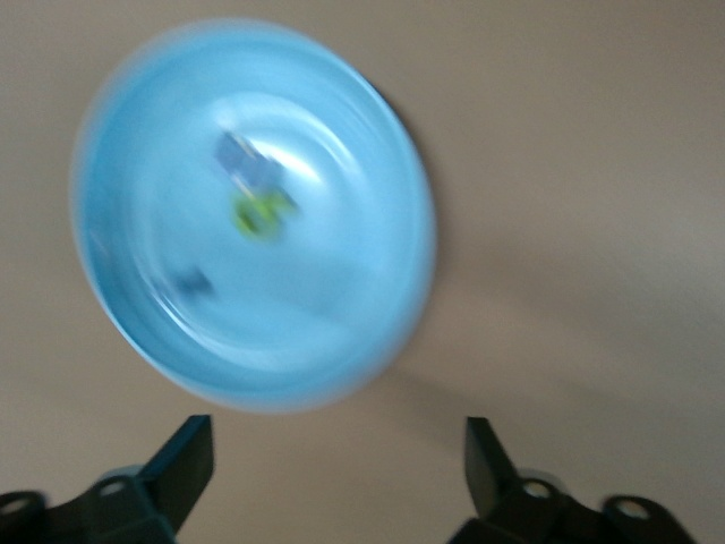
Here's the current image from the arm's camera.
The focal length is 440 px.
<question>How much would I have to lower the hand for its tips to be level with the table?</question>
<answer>3.8 in</answer>
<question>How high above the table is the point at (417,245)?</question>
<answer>0.9 in</answer>
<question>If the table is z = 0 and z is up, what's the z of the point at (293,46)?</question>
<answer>0.8 in</answer>
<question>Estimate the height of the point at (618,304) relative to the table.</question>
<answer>0.0 in</answer>
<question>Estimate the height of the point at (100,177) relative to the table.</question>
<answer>0.7 in</answer>
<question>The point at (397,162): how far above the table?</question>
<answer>0.8 in</answer>
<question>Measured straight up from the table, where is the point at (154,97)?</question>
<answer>0.6 in</answer>
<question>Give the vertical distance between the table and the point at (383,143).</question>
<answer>0.7 in</answer>
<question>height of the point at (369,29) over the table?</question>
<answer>0.0 in</answer>
